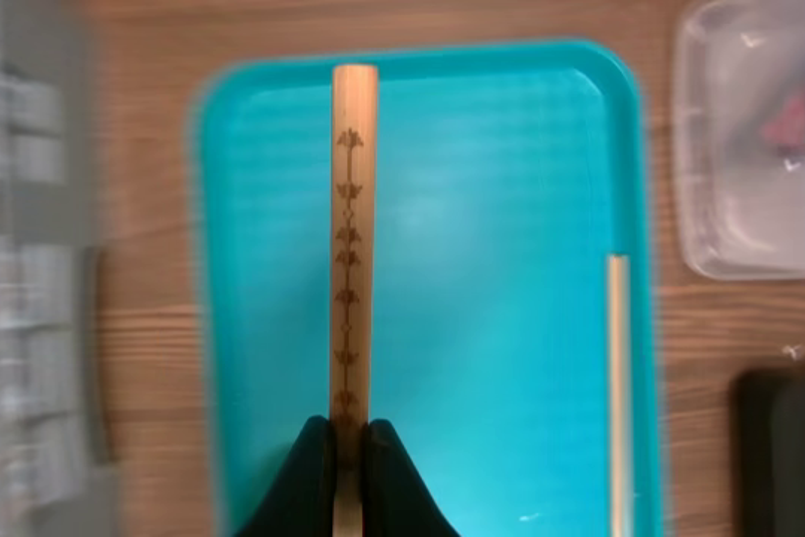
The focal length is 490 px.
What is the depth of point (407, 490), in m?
0.065
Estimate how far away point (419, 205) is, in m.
0.337
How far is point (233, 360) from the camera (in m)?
0.340
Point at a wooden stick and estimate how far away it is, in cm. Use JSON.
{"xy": [620, 378], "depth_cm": 33.5}
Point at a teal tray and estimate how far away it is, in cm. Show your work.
Location: (515, 202)
Edges: (207, 311), (650, 286)
Size in pixels = √((650 - 207)² + (311 - 286)²) = 444 px
True size ≈ 30.1 cm
Depth = focal length · true size / size in pixels = 490 · 30.1 / 444 = 33.2 cm
